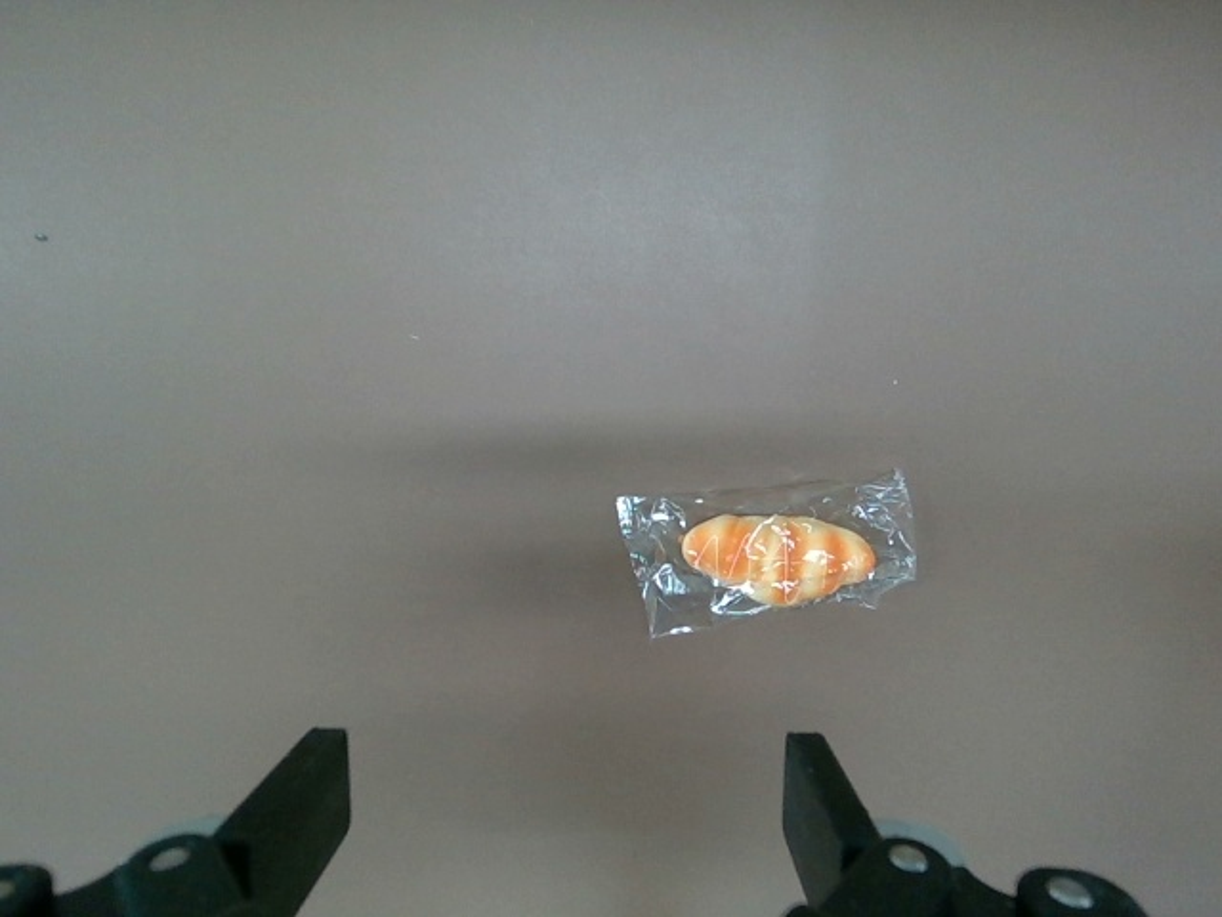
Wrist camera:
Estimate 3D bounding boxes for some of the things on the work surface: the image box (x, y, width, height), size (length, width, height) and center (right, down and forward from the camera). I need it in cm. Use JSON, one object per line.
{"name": "plastic wrapped bread roll", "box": [682, 514, 194, 94], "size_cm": [12.8, 5.8, 3.7], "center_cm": [11.6, 6.8, 51.9]}

